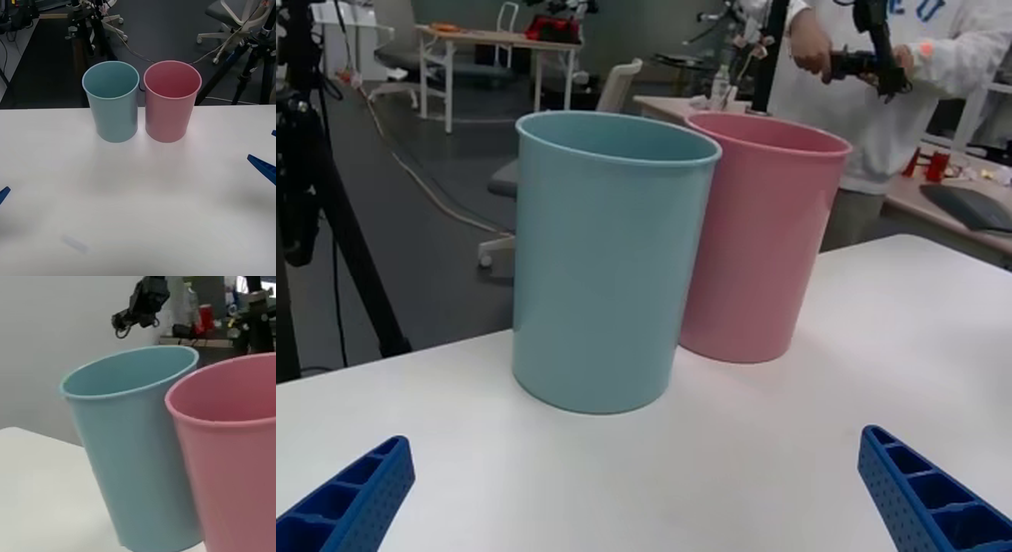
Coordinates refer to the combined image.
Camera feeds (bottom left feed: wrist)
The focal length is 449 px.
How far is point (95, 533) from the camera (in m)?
0.63
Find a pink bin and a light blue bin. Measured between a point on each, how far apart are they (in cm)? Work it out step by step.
Pink bin: pixel (265, 485), depth ≈ 36.7 cm
Light blue bin: pixel (140, 452), depth ≈ 48.6 cm
Gap in the image plane ≈ 12.1 cm
Depth gap = 48.6 − 36.7 = 11.9 cm
Distance = √(gap in the image plane² + depth gap²) = √(12.1² + 11.9²) = 17.0 cm
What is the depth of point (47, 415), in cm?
173.7
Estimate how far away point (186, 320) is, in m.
2.02
